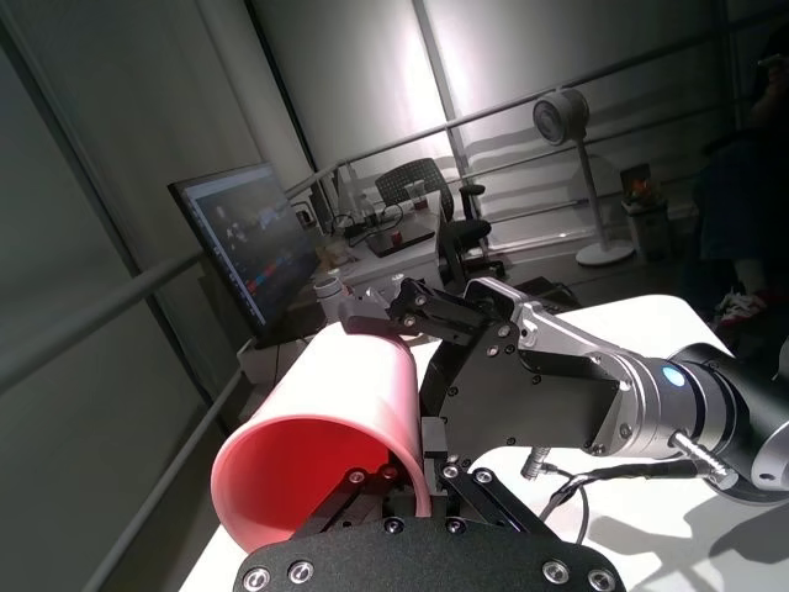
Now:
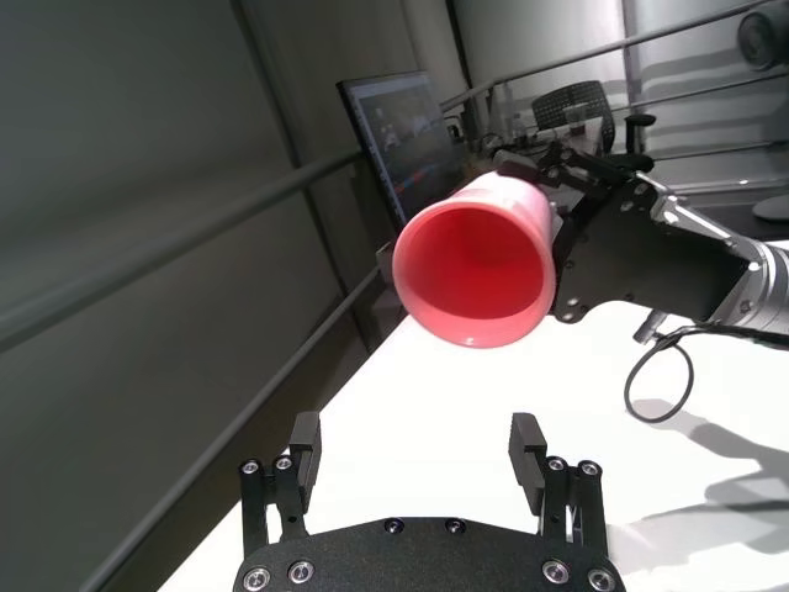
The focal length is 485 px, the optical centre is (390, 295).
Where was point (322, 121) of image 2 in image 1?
[160, 219]
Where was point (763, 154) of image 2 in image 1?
[572, 211]
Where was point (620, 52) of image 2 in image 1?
[445, 133]
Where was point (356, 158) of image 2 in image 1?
[201, 258]
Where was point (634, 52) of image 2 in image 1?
[456, 133]
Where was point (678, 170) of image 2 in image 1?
[511, 230]
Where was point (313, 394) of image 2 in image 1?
[182, 528]
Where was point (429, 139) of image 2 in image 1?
[279, 231]
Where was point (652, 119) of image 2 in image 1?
[482, 188]
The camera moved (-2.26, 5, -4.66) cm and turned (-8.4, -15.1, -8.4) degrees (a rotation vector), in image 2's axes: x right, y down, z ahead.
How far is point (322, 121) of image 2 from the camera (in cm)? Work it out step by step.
In image 1: (160, 219)
Lens distortion: small
Corrected for the turn = (160, 219) rotated by (8.4, 15.1, 8.4) degrees = (314, 130)
Parallax in y = 130 − 121 = 9 px, too small to triangulate
Estimated depth ≈ 166.4 cm
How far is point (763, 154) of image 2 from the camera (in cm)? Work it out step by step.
In image 1: (572, 211)
Lens distortion: small
Corrected for the turn = (572, 211) rotated by (8.4, 15.1, 8.4) degrees = (768, 159)
Parallax in x = 768 − 763 = 5 px, too small to triangulate
Estimated depth ≈ 285.9 cm
